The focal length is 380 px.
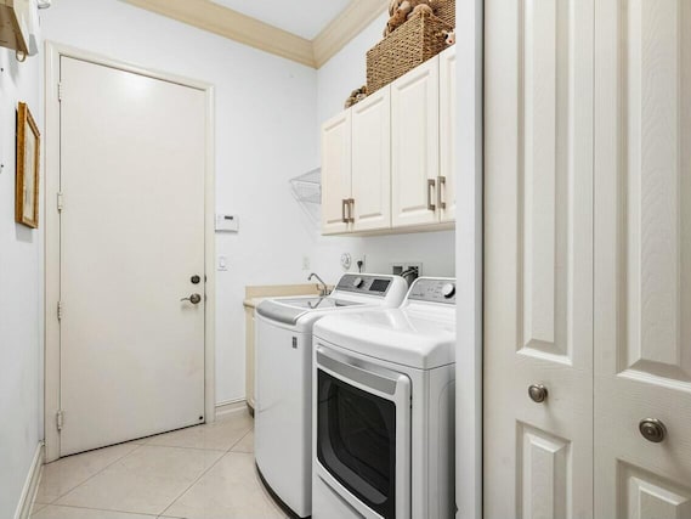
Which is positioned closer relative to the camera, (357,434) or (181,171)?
(357,434)

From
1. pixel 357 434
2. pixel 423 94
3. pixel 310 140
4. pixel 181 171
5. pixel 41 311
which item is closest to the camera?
pixel 357 434

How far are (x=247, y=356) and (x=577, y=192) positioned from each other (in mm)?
2516

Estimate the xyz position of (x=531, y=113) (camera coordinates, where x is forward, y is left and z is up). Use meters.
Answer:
(0.87, -0.44, 0.34)

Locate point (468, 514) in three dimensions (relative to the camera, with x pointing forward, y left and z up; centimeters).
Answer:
(98, -32, -67)

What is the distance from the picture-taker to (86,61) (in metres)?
2.32

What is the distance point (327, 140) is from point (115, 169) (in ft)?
4.31

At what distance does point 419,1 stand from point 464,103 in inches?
49.8

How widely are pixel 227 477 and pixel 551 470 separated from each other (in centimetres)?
175

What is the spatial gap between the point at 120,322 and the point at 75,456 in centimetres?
78

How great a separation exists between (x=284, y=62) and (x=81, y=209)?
183cm

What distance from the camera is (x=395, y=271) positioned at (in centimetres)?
237

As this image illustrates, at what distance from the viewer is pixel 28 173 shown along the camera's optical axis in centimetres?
174

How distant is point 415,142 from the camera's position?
176 cm

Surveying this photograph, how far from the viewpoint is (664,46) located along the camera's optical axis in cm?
66

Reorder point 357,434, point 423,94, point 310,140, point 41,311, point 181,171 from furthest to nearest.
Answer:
1. point 310,140
2. point 181,171
3. point 41,311
4. point 423,94
5. point 357,434

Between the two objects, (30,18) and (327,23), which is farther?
(327,23)

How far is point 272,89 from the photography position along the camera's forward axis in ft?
9.88

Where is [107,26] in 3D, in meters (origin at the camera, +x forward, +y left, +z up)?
(2.39, 1.45, 1.43)

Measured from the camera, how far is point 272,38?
2.94 metres

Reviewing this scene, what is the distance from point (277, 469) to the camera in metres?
1.75

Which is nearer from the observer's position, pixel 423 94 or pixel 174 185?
pixel 423 94

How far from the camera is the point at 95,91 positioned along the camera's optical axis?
2.35m
